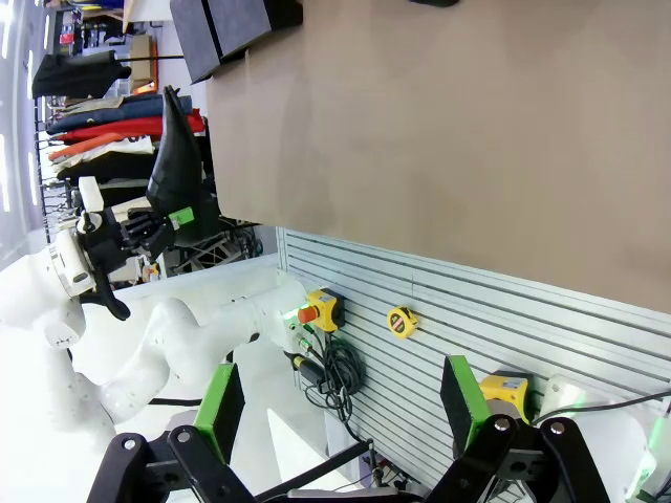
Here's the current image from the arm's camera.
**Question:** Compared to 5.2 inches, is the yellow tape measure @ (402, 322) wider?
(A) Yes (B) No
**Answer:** (B)

